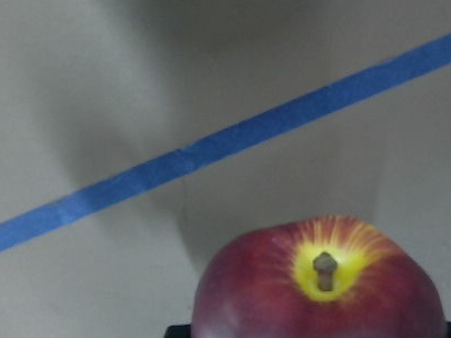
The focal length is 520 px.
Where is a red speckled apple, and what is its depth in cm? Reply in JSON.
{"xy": [318, 318], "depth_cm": 13.0}
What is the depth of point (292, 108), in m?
0.176
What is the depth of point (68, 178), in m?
0.176
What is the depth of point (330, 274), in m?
0.146
